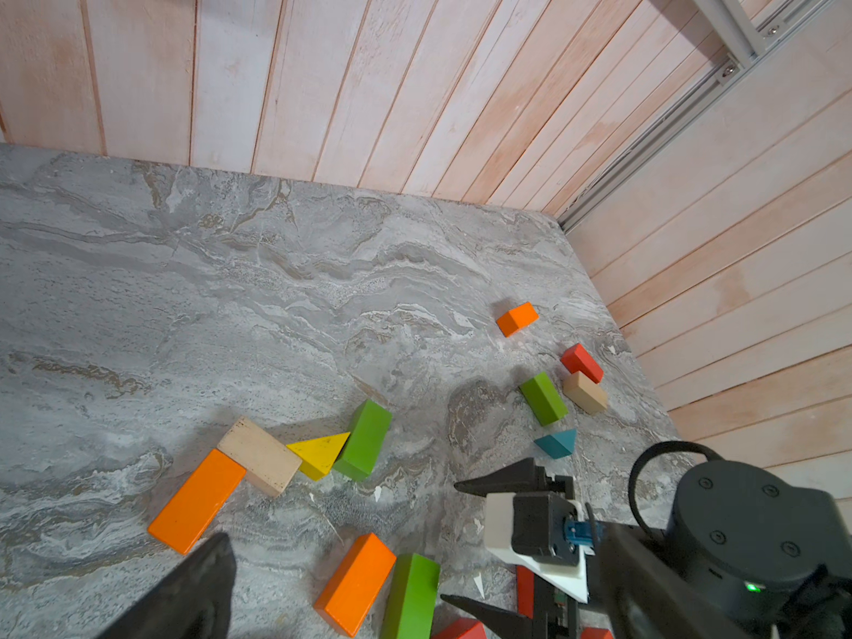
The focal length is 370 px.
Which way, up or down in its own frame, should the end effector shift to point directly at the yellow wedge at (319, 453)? Down
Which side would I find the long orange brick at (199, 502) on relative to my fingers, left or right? Left
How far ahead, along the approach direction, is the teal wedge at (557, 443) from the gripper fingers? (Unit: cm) 28.4 centimetres
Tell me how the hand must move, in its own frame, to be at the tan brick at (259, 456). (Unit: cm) Left 11.8 centimetres; down 11.5 centimetres; forward 14.8 centimetres
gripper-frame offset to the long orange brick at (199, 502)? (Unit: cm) Left 14.6 centimetres; down 11.9 centimetres; forward 11.1 centimetres
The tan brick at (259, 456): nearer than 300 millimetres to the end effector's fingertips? Yes
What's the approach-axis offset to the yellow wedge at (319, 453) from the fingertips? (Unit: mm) 166 millimetres
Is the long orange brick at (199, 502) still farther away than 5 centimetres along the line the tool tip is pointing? Yes
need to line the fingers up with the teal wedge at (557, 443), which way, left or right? Right
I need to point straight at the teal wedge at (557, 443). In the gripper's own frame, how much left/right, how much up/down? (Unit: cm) Right 17.6 centimetres; down 22.9 centimetres
